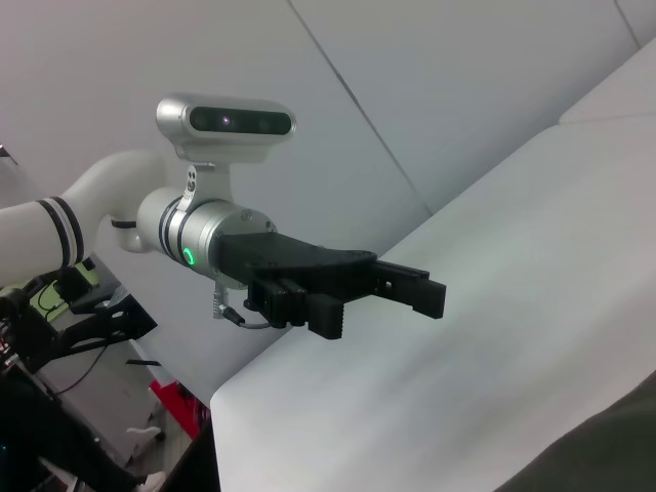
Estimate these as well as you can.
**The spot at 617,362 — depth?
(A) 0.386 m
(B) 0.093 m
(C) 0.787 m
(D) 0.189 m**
A

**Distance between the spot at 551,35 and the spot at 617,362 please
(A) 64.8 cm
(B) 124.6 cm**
A

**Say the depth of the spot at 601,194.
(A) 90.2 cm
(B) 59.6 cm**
B

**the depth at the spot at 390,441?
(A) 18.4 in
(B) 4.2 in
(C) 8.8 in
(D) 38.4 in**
A

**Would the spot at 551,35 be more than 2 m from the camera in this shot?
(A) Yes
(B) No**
B

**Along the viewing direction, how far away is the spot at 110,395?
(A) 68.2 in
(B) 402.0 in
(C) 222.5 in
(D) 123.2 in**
D

